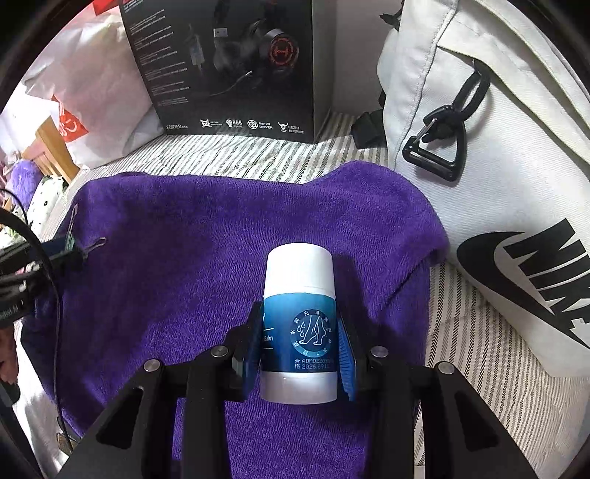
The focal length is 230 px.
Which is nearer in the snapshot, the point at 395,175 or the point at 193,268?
the point at 395,175

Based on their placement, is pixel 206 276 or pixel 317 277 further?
pixel 206 276

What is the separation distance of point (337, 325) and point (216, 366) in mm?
56

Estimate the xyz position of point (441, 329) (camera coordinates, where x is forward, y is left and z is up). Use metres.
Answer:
(0.122, -0.093, -0.052)

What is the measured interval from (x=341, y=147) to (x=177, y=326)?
8.38 inches

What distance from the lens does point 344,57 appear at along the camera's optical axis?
18.2cm

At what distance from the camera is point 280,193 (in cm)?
13.3

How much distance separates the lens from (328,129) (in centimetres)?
22.6

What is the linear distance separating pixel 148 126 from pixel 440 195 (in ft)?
1.12

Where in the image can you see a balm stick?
(299,316)

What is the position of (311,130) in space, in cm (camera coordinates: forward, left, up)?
(19.9, -1.1, 11.7)

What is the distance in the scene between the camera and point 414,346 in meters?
0.09

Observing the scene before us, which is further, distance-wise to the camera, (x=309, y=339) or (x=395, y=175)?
(x=395, y=175)

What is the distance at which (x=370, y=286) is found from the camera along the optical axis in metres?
0.12

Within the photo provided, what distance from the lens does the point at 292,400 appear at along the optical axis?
0.07 meters

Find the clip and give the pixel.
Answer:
(92, 244)

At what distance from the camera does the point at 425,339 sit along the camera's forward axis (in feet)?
0.29

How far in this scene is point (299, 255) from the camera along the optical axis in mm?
106

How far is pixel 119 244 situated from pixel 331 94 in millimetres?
276
